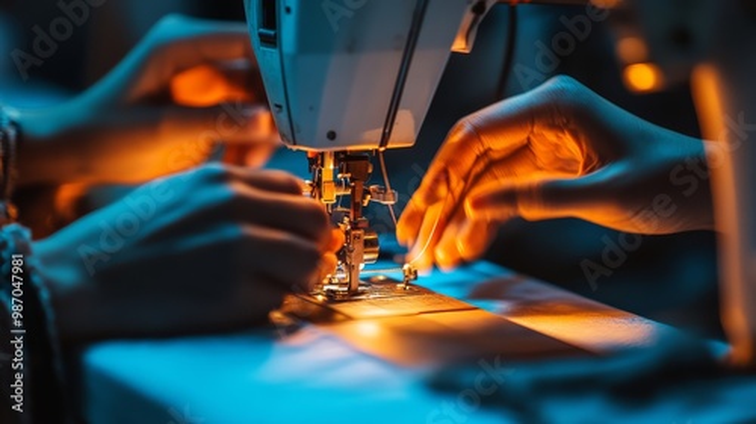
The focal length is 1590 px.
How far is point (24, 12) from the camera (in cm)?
112.4
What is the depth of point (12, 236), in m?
0.79
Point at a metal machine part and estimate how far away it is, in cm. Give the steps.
Position in the image: (350, 218)
Endpoints: (342, 152), (354, 294)
Apparent size = √((354 − 342)² + (294 − 152)²) = 143 px
True size ≈ 7.5 cm
Distance = focal length × true size / apparent size = 1590 × 7.5 / 143 = 83.4 cm
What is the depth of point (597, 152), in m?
0.87
